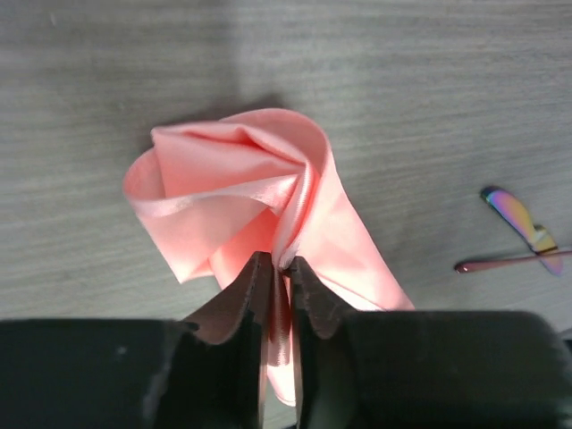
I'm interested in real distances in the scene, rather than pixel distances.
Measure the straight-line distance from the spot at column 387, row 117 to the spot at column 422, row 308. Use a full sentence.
Between the spot at column 387, row 117 and the spot at column 422, row 308, the distance is 208 millimeters.
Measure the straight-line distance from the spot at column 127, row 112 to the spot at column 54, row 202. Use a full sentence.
Between the spot at column 127, row 112 and the spot at column 54, row 202, the distance is 53 millimeters.
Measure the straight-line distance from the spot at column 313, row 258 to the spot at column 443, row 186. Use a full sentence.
Between the spot at column 313, row 258 and the spot at column 443, row 186, the distance is 110 millimeters.
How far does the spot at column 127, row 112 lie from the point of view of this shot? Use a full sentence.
From where the picture was taken, the spot at column 127, row 112 is about 140 millimeters away.
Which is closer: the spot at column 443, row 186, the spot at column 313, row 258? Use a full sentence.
The spot at column 443, row 186 and the spot at column 313, row 258 differ in depth, and the closer of them is the spot at column 313, row 258.
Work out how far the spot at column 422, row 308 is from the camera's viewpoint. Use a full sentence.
The spot at column 422, row 308 appears at a camera distance of 322 millimeters.
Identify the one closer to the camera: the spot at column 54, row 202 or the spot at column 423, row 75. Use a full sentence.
Comparing the spot at column 54, row 202 and the spot at column 423, row 75, the smaller distance from the camera belongs to the spot at column 54, row 202.
